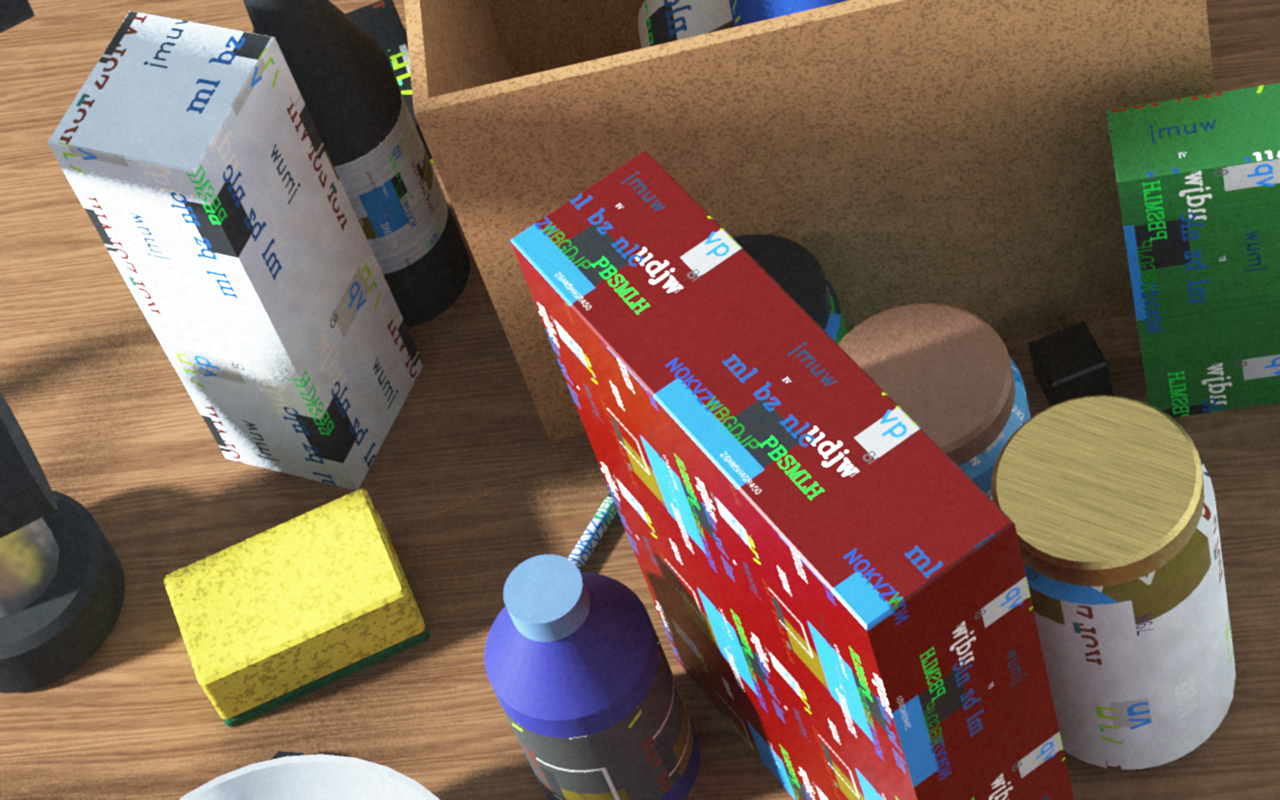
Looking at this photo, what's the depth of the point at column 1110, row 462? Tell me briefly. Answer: Around 111.0 centimeters.
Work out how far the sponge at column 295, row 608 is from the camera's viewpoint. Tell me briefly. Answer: About 128.4 centimeters.
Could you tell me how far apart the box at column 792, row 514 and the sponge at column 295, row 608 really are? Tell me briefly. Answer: Looks like 37.7 centimeters.
